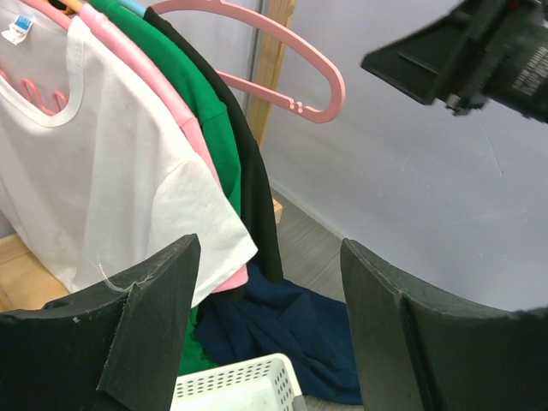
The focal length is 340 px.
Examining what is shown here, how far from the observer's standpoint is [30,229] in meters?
0.529

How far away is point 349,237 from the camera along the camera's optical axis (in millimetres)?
872

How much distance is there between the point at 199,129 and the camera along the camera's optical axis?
0.950 feet

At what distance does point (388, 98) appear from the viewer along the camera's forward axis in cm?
66.7

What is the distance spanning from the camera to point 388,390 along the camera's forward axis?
87 mm

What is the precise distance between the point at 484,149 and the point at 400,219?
0.235 metres

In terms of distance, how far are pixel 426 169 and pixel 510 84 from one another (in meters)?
0.450

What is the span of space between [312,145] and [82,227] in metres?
0.553

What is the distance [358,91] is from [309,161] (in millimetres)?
228

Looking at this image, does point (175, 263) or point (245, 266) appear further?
point (245, 266)

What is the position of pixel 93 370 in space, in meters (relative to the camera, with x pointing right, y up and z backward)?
(-0.034, -0.031, -0.063)

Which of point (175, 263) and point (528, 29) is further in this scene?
point (528, 29)

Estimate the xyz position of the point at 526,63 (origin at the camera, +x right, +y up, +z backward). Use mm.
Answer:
(180, 103, -237)

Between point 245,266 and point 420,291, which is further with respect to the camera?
point 245,266

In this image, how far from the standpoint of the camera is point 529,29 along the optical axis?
22.9cm

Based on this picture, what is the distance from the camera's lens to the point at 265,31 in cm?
40.9

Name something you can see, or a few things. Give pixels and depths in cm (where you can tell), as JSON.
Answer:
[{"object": "white t-shirt", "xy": [112, 171], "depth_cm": 32.2}, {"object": "pink hanger", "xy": [336, 90]}]

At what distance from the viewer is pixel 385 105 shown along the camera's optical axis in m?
0.676
